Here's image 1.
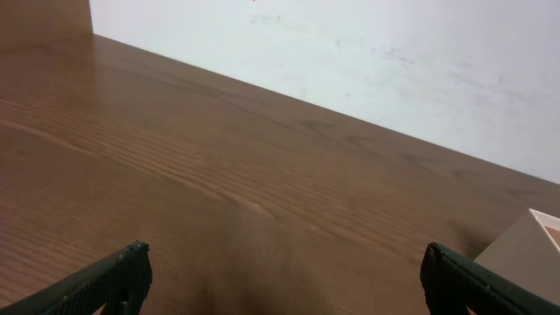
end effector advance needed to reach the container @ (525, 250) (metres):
0.143
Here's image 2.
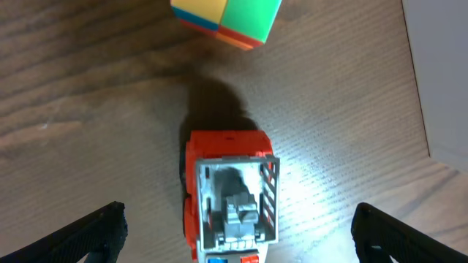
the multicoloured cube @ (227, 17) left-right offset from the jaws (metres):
left 0.003
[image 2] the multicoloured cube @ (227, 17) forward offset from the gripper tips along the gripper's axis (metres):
0.057
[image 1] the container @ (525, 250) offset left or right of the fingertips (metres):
right 0.244
